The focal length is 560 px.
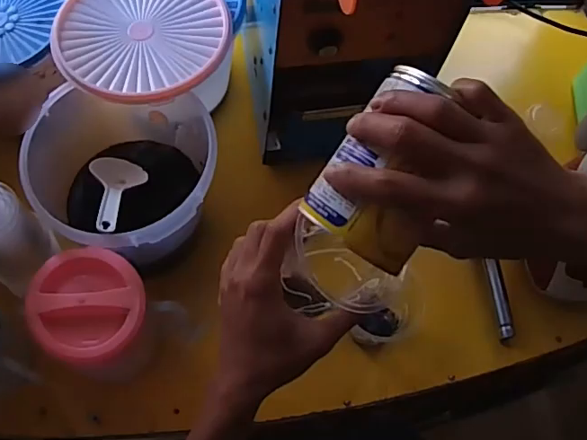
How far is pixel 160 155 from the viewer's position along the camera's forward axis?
693 mm

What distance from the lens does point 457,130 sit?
0.268 metres

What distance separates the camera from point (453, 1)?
510 millimetres

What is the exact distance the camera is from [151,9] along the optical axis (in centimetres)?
61.6

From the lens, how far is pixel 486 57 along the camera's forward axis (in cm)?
92.6

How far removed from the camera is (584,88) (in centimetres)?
83.9

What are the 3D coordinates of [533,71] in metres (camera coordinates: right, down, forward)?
(0.456, -0.261, 0.948)

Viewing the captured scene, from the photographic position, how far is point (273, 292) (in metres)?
0.373

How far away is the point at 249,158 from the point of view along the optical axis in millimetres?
755

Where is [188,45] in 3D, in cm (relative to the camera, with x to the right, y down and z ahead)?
(-11.9, -19.6, 59.9)

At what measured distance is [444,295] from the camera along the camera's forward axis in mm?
693

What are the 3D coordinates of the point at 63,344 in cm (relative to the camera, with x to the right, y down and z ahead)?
(-21.9, 12.9, 49.9)

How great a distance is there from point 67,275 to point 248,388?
261mm

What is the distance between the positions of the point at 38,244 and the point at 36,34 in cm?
25.7
